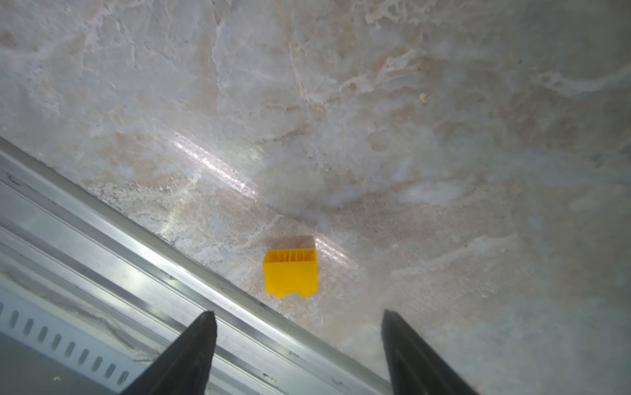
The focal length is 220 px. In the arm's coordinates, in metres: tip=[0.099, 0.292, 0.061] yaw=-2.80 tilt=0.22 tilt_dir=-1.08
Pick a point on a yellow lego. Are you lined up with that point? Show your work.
Yellow lego: pixel (290, 266)
Where the gripper would land: (307, 274)
Error right in the picture: about -0.010 m
Error up in the picture: about 0.005 m
Picture right, in the arm's axes = (cos(yaw), sin(yaw)) = (cos(-2.80), sin(-2.80)) = (-0.942, -0.335)
Picture up, in the arm's axes = (-sin(yaw), cos(yaw)) = (0.335, -0.942)
Move = error right * picture right + error up * picture up = -0.010 * (-0.942, -0.335) + 0.005 * (0.335, -0.942) = (0.011, -0.001) m
Target = tip + move = (0.099, 0.292) + (0.011, -0.001) = (0.110, 0.291) m
Distance to move = sqrt(0.011^2 + (-0.001)^2) = 0.011 m
Lined up (within 0.02 m)? 0.011 < 0.02, so yes
